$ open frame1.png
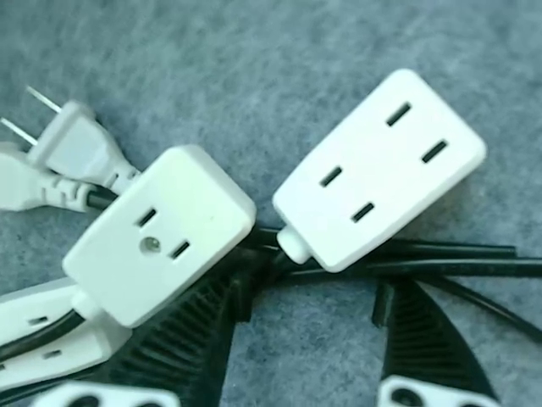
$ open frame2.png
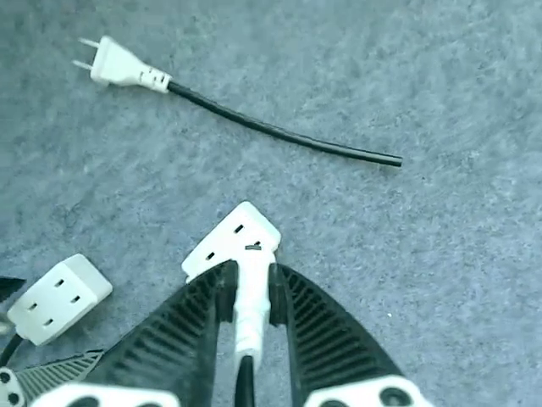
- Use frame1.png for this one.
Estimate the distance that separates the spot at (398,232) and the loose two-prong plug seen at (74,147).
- Roughly 13.7 cm
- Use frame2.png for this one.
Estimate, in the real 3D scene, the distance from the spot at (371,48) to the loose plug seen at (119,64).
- Roughly 13.3 cm
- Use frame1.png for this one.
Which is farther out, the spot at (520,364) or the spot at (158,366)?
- The spot at (520,364)
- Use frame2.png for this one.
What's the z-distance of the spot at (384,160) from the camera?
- Roughly 20.6 cm
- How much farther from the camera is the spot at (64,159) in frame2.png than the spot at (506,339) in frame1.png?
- 6.8 cm
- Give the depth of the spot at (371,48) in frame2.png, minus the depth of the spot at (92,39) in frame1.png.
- 4.1 cm
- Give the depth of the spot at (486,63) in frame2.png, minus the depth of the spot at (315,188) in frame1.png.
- 8.7 cm
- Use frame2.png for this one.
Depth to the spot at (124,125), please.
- Roughly 21.6 cm
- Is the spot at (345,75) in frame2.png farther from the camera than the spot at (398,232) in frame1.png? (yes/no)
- Yes
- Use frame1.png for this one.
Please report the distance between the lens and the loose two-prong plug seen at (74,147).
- Roughly 15.9 cm
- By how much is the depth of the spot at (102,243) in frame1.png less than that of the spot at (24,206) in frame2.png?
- 9.1 cm
